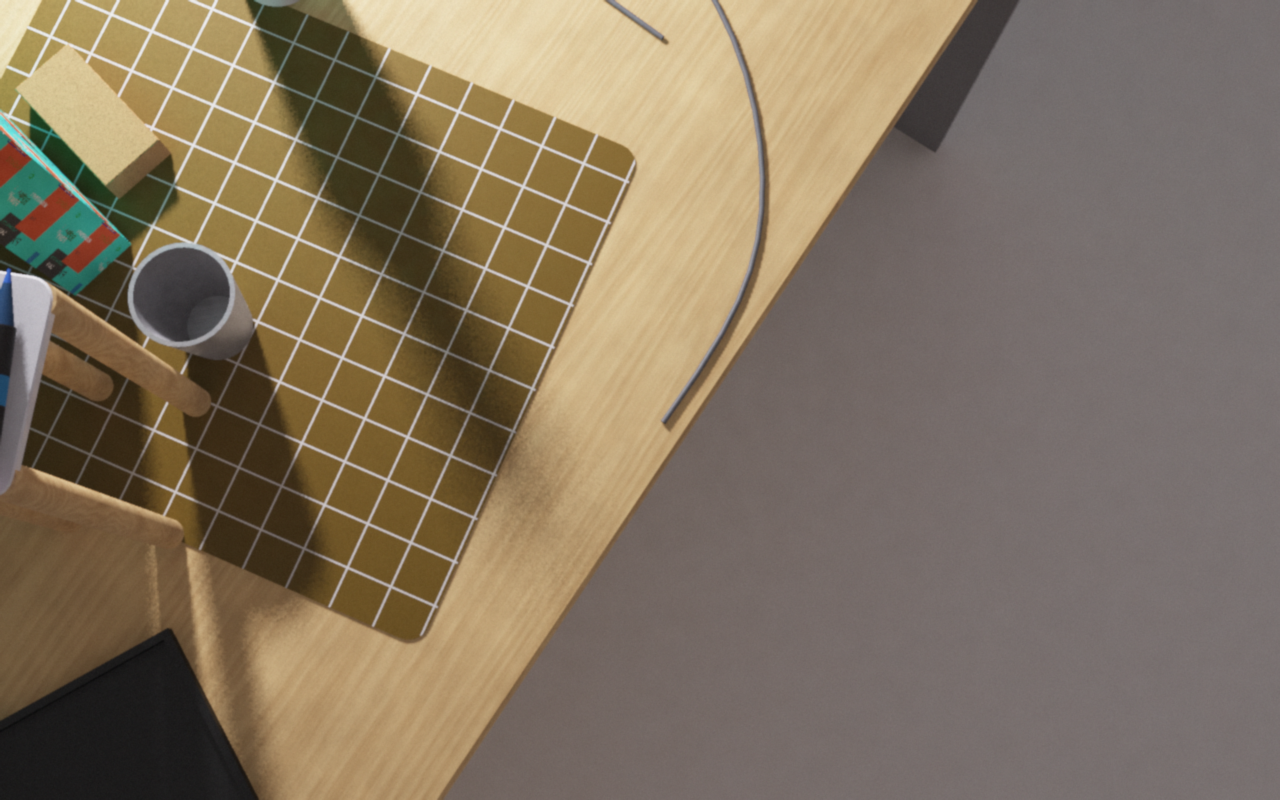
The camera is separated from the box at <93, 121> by 1117 millimeters.
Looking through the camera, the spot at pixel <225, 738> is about 1071 millimeters away.
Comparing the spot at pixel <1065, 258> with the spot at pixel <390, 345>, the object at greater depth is the spot at pixel <1065, 258>.
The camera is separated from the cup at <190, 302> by 1113 millimeters.
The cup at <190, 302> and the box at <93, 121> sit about 139 millimeters from each other.
